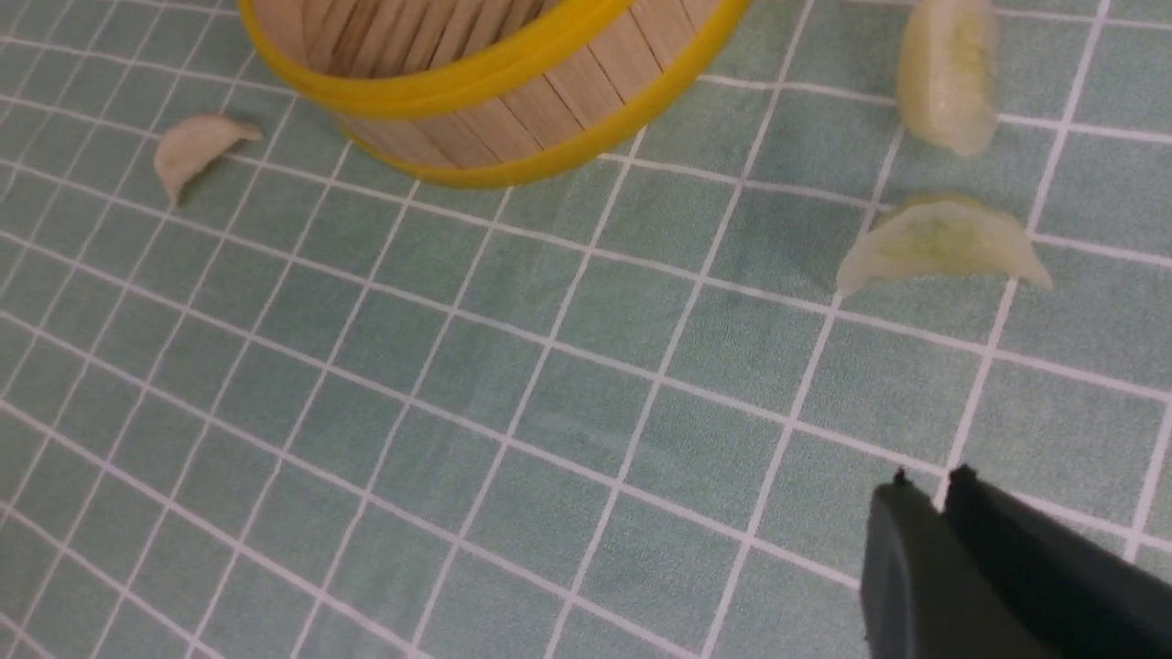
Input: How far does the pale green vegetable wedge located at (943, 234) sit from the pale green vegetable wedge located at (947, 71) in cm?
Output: 5.7 centimetres
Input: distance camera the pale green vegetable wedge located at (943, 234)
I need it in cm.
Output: 24.8 centimetres
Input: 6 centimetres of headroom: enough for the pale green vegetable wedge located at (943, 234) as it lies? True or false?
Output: True
